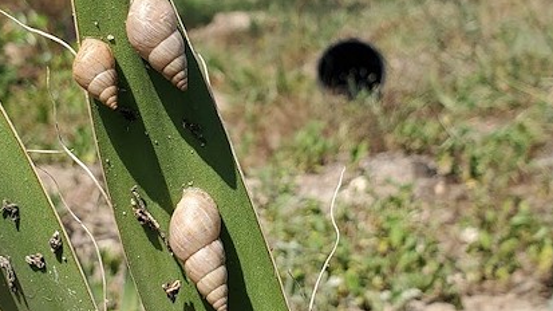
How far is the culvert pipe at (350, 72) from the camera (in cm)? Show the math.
Endpoints: (315, 69), (385, 69)
Physical span ~ 27.1 cm
Span in the image = 385 - 315 = 70 px
Focal length ~ 950 px
Distance from the camera = focal length * physical span / span in the image = 950 * 27.1 / 70 = 367.8 cm
